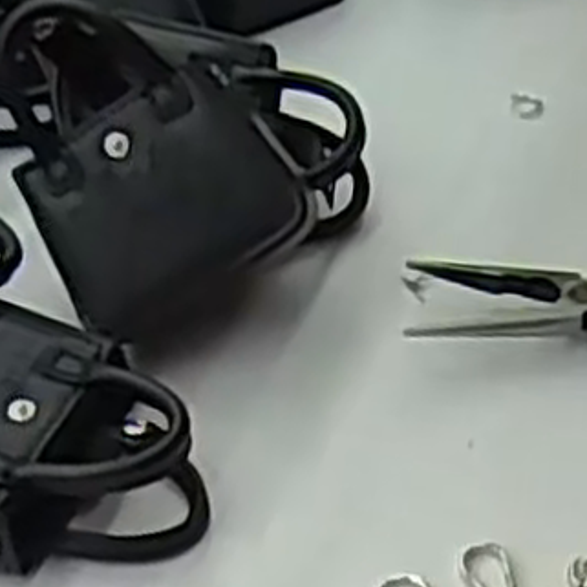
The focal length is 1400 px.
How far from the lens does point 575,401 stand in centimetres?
42.5

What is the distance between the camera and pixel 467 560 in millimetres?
380

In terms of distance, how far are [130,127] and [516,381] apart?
5.50 inches

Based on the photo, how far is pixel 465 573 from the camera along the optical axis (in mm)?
379

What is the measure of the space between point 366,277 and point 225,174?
77 millimetres

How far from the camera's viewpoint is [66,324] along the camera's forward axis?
415 millimetres

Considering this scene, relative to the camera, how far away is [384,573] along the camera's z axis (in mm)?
382

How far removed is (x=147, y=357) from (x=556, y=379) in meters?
0.13

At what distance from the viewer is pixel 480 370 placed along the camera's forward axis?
0.43m

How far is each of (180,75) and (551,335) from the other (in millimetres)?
138

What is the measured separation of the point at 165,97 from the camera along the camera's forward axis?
417mm

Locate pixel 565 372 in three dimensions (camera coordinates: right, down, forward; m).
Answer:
(0.085, 0.024, 0.431)

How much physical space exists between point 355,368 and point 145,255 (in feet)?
0.25

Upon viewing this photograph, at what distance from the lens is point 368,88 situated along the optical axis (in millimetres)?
522

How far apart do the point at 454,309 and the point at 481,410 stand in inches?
1.58

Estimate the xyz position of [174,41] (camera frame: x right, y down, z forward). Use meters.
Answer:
(-0.039, -0.084, 0.472)

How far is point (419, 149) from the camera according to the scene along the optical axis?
0.52 m

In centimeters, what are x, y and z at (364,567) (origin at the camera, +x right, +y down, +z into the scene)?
(2.0, 7.6, 38.7)
